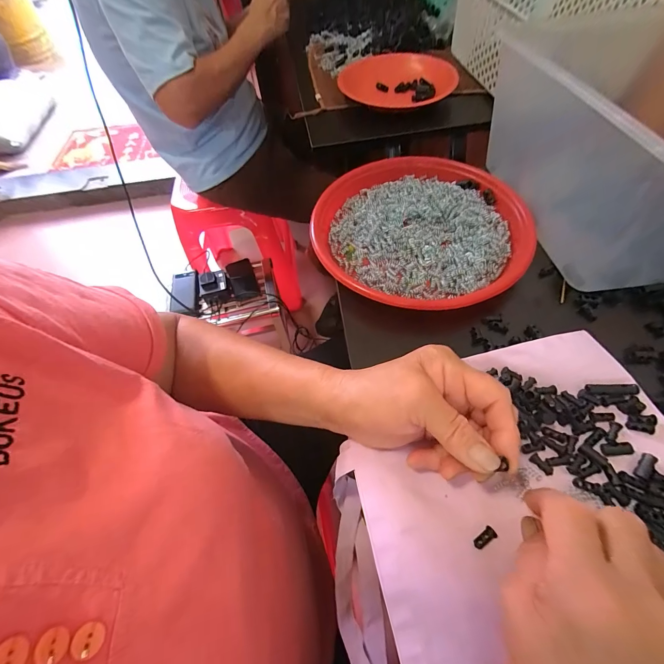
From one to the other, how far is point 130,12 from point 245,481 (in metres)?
0.689

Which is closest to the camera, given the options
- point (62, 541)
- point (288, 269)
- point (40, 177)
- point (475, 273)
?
point (62, 541)

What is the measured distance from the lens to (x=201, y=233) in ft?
3.168

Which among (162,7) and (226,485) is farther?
(162,7)

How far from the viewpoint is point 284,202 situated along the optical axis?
2.766ft

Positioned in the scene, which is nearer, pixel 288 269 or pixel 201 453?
pixel 201 453

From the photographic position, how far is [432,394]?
209 mm

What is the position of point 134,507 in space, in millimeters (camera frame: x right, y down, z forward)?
(-103, 91, 171)

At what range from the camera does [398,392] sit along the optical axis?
8.26 inches

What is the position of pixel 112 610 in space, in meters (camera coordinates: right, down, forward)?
(-0.100, 0.127, 0.150)

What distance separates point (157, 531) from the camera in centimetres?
17.4

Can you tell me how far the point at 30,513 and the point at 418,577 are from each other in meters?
0.216

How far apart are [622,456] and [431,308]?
18.4 cm

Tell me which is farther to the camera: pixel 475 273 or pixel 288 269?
pixel 288 269

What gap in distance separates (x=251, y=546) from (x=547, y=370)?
27.5 centimetres

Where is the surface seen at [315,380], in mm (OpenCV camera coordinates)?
(-13, 38, 256)

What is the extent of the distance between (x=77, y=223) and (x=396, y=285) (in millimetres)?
1943

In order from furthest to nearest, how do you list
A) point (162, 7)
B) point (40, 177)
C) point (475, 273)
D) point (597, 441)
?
point (40, 177) > point (162, 7) > point (475, 273) > point (597, 441)

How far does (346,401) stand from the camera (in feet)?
0.755

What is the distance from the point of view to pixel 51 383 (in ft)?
0.569

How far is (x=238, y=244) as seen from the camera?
1.489 metres

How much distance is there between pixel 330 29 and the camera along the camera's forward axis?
2.439 feet

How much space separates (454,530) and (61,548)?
0.226 m
